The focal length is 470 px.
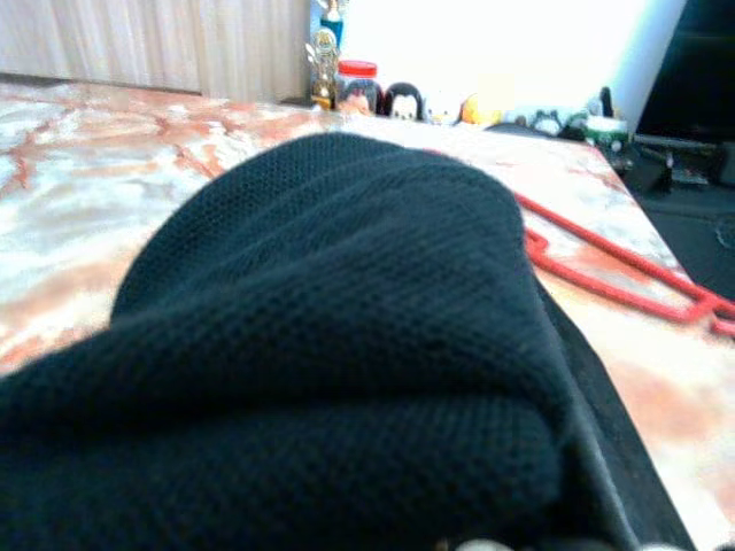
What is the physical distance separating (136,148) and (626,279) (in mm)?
485

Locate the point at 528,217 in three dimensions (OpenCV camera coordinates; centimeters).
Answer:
(14.5, -4.8, 41.8)

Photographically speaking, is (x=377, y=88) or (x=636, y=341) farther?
(x=377, y=88)

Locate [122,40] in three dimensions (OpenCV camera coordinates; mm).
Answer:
(-411, -386, 773)

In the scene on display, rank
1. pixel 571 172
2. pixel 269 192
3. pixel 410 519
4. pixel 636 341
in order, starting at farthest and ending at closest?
pixel 571 172, pixel 636 341, pixel 269 192, pixel 410 519

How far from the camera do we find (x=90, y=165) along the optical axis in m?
0.439

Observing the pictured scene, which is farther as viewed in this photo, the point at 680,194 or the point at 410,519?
the point at 680,194

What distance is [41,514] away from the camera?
63 millimetres

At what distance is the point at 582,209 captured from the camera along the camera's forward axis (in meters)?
0.447

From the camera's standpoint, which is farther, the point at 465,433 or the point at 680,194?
the point at 680,194

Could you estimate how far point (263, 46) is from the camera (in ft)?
3.206

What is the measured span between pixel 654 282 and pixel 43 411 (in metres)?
0.356

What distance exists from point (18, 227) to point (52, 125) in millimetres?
316

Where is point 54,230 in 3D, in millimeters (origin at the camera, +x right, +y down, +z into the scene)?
(-216, -28, 319)

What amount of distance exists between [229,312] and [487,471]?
0.140 feet

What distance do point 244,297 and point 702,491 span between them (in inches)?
7.76

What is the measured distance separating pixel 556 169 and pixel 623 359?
38.1cm

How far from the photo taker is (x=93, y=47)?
0.787m

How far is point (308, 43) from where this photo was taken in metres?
1.223

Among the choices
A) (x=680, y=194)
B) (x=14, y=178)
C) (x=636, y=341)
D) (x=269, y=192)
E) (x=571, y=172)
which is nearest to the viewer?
(x=269, y=192)

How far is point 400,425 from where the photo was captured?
2.58 inches

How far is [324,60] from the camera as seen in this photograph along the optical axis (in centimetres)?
117.1

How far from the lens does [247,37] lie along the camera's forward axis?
0.900 metres
